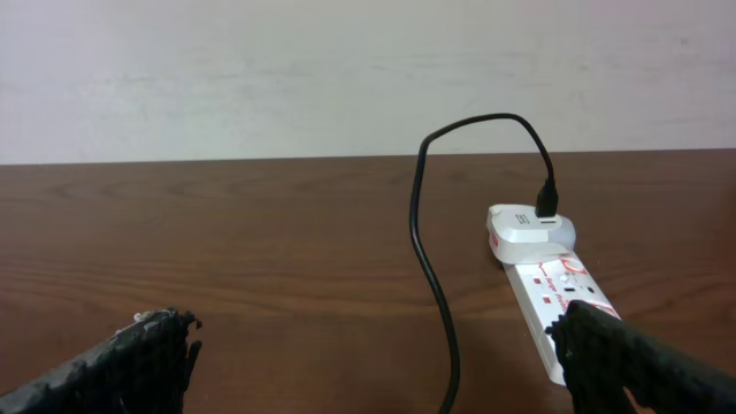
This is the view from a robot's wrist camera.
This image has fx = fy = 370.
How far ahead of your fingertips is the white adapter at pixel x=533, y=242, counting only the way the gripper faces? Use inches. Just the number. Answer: 8.4
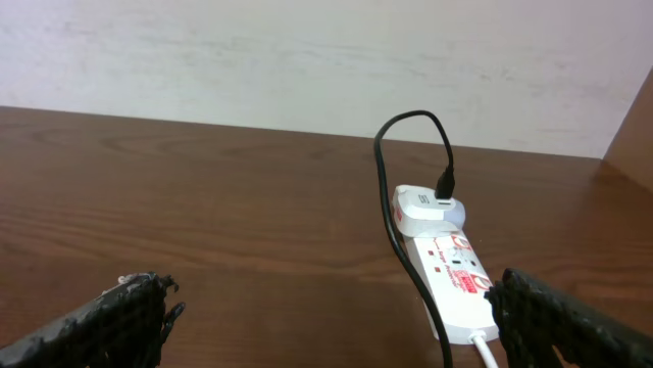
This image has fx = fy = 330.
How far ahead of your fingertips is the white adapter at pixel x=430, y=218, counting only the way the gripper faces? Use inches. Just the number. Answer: 8.8
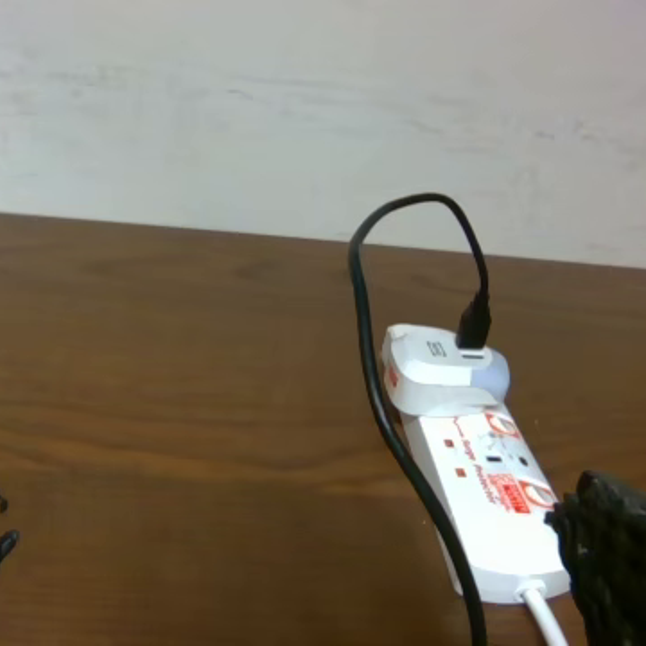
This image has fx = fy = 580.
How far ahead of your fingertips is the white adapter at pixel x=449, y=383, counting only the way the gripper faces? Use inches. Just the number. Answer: 8.8
